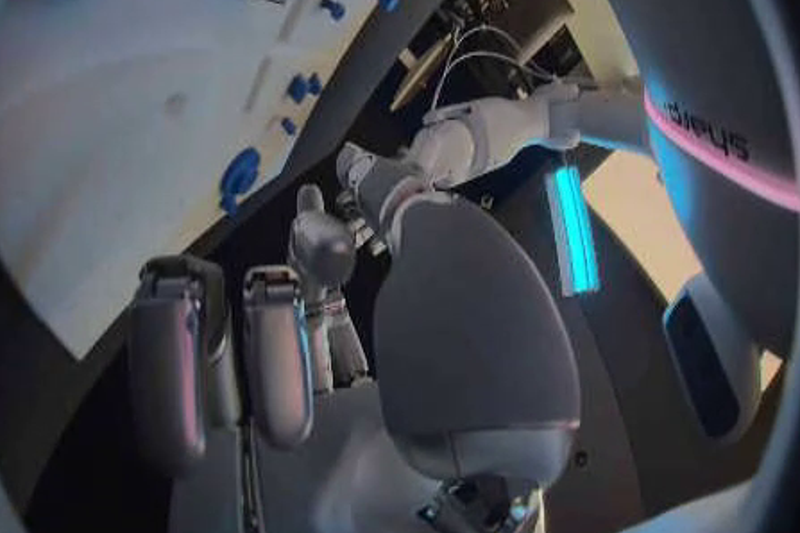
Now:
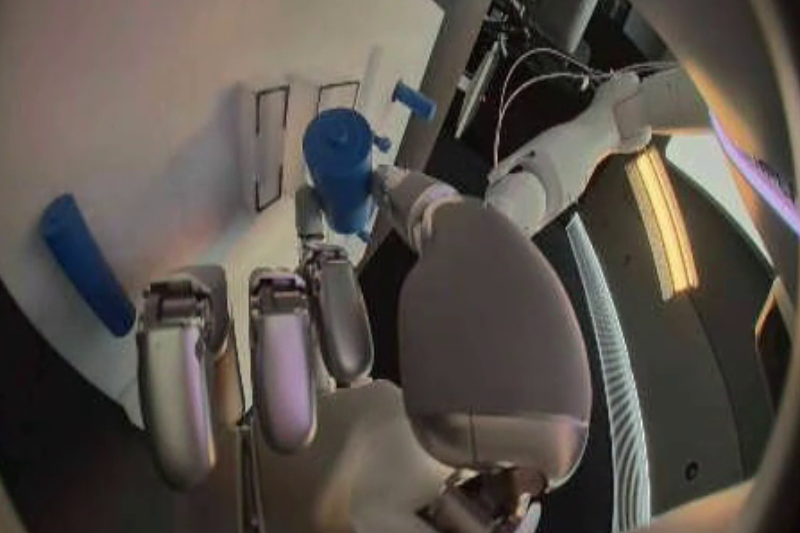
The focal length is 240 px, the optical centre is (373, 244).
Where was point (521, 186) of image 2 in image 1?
[453, 132]
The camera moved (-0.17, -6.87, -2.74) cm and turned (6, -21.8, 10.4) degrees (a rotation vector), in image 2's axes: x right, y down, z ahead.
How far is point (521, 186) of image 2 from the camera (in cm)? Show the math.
Same point in image 1: (453, 132)
Lens distortion: too large to triangulate
Estimated depth ~ 31.5 cm
